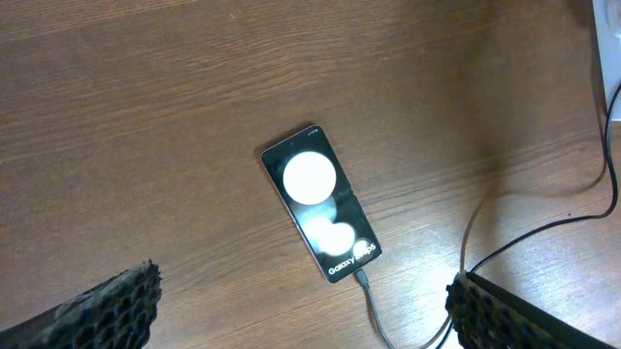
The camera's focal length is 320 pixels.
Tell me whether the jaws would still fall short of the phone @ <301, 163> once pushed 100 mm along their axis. Yes
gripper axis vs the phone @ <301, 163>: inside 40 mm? No
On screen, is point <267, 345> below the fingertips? Yes
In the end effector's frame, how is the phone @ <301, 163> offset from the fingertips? 10 mm to the left, then 61 mm down, then 229 mm forward
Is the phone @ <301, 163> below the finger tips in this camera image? No
